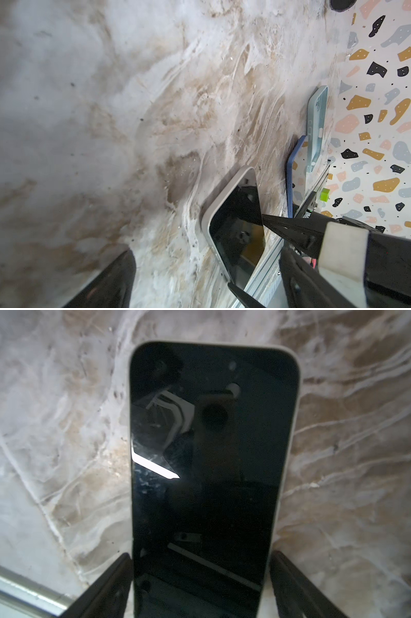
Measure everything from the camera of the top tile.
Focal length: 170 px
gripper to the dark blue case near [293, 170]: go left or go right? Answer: right
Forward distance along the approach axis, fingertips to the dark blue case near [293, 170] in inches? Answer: 6.7 inches
